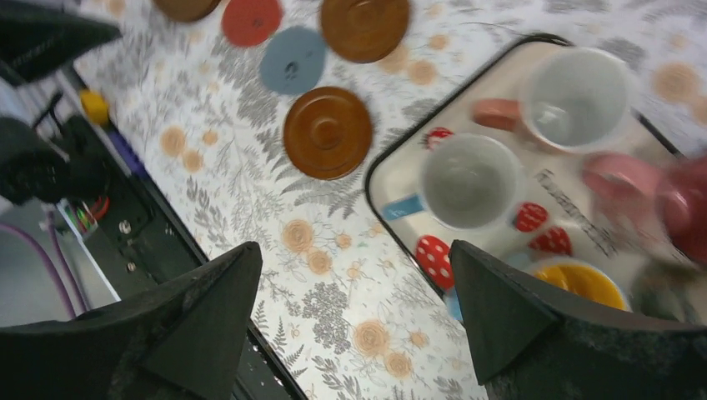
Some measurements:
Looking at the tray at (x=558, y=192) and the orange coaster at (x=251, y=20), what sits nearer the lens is the tray.
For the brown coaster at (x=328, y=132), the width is 10.7 centimeters.
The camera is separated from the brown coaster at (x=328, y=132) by 42.7 centimeters.
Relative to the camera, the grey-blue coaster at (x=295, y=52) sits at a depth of 44.2 centimeters.
